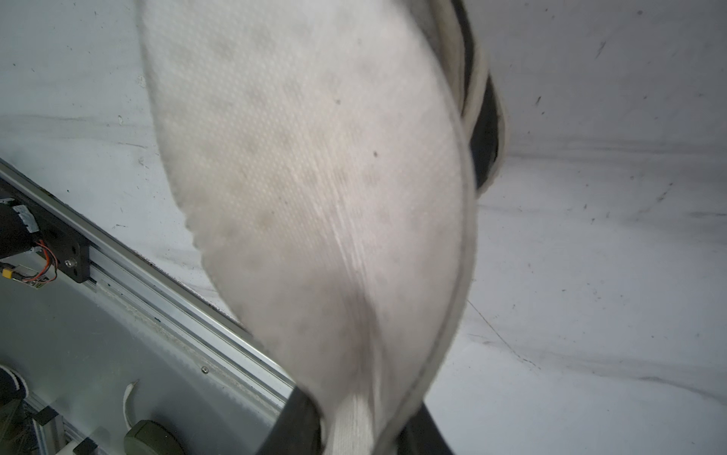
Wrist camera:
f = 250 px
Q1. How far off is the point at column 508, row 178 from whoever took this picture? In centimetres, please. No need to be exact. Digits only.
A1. 16

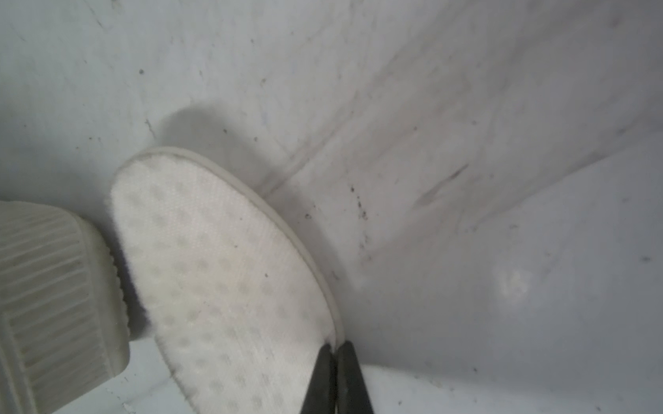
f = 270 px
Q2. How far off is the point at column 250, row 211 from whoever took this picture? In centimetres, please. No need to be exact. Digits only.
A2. 8

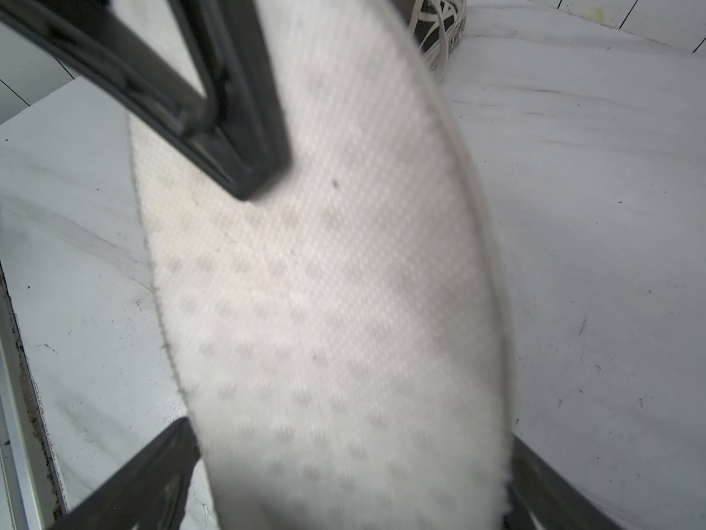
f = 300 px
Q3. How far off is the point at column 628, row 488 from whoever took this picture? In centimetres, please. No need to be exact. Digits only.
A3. 20

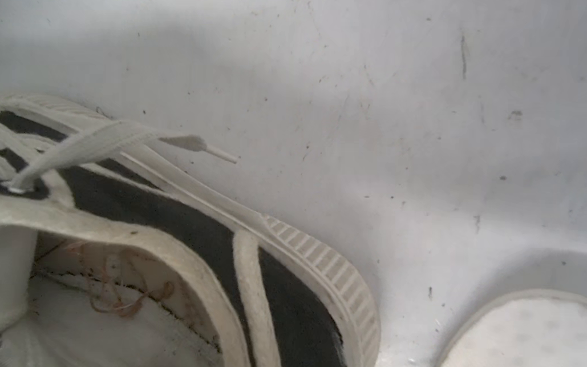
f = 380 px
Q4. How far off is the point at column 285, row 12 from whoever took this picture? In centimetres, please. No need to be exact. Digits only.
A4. 17

